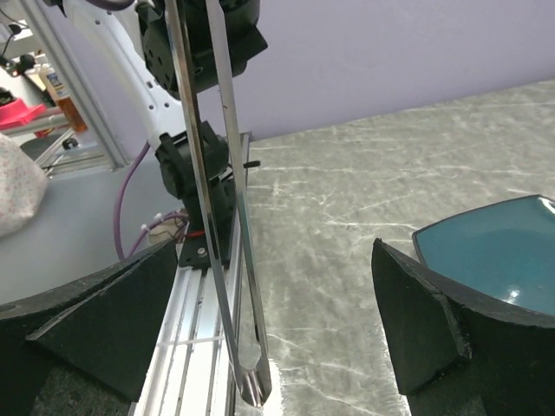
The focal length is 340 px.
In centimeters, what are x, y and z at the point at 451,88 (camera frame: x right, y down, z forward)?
(35.3, -24.8, 71.4)

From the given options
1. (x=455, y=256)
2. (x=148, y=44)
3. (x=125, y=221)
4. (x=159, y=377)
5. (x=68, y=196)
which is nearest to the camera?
(x=148, y=44)

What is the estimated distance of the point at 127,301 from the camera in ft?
0.341

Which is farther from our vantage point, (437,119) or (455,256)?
(437,119)

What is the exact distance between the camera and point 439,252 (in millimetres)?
369

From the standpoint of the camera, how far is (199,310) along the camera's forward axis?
1.287ft

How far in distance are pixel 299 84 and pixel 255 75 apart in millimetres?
91

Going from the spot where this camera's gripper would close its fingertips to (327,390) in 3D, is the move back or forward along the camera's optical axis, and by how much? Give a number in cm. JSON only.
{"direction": "forward", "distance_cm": 14.8}

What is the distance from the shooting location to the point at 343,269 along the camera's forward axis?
1.314 feet

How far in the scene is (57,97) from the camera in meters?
0.946

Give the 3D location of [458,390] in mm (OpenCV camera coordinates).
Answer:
(38, 40, 74)

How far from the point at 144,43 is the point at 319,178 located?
345 mm

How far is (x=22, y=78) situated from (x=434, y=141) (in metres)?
1.382

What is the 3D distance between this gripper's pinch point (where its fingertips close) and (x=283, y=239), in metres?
0.316

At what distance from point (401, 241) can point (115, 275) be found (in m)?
0.372

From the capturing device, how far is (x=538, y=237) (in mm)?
363

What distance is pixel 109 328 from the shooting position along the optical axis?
9.4 centimetres

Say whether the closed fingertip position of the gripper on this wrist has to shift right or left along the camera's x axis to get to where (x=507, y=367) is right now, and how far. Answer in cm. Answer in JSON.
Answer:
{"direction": "right", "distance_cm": 4.3}

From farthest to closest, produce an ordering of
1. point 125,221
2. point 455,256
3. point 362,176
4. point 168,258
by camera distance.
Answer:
point 125,221
point 362,176
point 455,256
point 168,258

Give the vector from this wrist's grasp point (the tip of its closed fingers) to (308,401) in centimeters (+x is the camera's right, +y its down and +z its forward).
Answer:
(2.6, 15.1, 14.4)

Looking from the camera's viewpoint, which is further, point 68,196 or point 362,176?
point 68,196

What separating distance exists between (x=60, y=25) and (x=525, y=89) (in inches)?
34.79

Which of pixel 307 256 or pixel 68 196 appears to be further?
pixel 68 196

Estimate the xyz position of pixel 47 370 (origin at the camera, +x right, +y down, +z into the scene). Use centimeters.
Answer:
(-4.9, 3.4, 7.0)

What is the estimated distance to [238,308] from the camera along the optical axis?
15.23 inches

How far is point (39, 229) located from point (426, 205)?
664 mm

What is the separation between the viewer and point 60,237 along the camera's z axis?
58.4 cm
